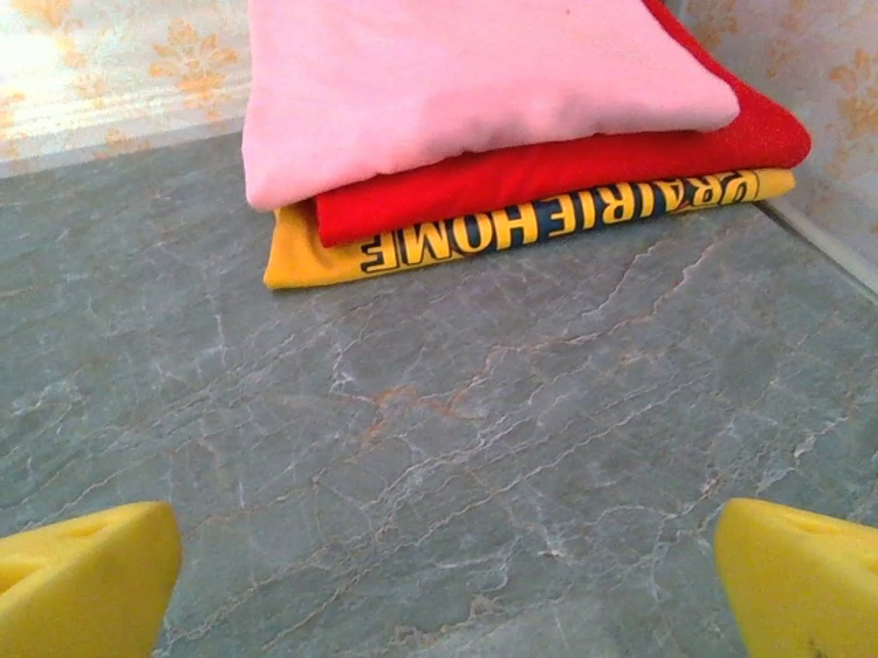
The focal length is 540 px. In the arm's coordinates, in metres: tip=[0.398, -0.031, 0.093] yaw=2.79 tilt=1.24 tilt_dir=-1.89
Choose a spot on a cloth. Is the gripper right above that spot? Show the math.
Cloth: at (371, 88)
Spot straight below the gripper: (471, 647)
Error right in the picture ≈ -0.038 m
Error up in the picture ≈ 0.220 m
Picture right, in the arm's axes = (cos(yaw), sin(yaw)) = (cos(2.79), sin(2.79)) = (-0.939, 0.344)
Picture up, in the arm's axes = (-sin(yaw), cos(yaw)) = (-0.344, -0.939)
Move = error right × picture right + error up × picture up = -0.038 × (-0.939, 0.344) + 0.220 × (-0.344, -0.939) = (-0.040, -0.220) m
Goal = tip + move = (0.398, -0.031) + (-0.040, -0.220) = (0.358, -0.251) m
Distance to move = √((-0.040)² + (-0.220)²) = 0.224 m
Lined up (within 0.02 m)? 0.224 ≥ 0.02, so no
